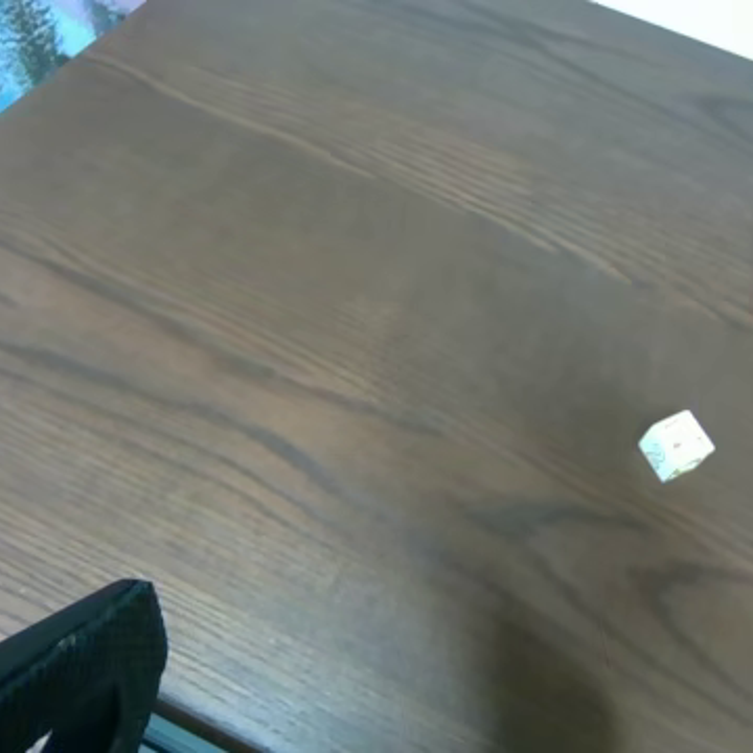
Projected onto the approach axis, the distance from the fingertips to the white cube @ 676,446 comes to 29.2 centimeters.
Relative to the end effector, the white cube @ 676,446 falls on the right.
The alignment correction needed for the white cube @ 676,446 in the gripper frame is 12.9 centimeters to the right and 15.4 centimeters down.
